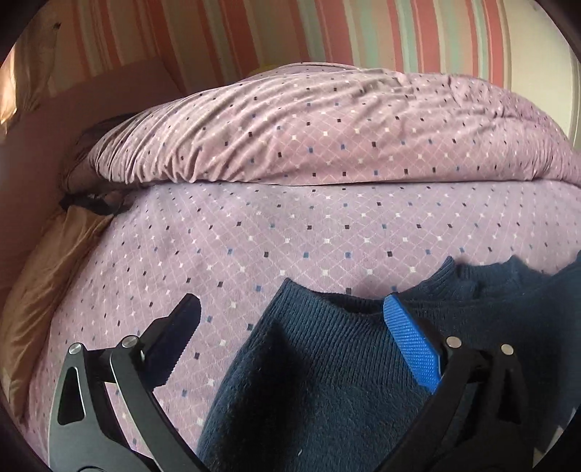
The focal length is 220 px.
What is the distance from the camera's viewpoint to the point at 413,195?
1.076 ft

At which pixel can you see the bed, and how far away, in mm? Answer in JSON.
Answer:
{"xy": [276, 232], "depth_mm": 322}

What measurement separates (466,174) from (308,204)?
11.85 inches

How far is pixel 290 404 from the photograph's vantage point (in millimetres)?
154

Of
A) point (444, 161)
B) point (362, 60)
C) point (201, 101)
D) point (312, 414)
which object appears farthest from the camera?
point (362, 60)

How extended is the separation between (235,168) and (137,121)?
385mm

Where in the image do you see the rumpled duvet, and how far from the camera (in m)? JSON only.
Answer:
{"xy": [327, 127], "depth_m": 0.336}

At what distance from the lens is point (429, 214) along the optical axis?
0.957ft

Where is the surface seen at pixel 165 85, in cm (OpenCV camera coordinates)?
(-76.0, -90.5, 100.9)

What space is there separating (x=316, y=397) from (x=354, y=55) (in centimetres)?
134.5

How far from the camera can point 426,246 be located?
254mm

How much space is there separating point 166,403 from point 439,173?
0.507 meters

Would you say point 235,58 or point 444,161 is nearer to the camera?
point 444,161

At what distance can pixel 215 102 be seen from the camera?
38.7 cm

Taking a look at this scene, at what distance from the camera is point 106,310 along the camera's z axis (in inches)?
10.58

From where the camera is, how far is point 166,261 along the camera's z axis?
324mm

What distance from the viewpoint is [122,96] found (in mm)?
735

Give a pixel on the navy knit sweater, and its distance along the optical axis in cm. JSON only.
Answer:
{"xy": [320, 363], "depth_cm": 17.3}

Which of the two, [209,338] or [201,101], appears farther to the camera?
[201,101]

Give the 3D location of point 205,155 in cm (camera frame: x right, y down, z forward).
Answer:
(-15.6, -14.5, 38.4)
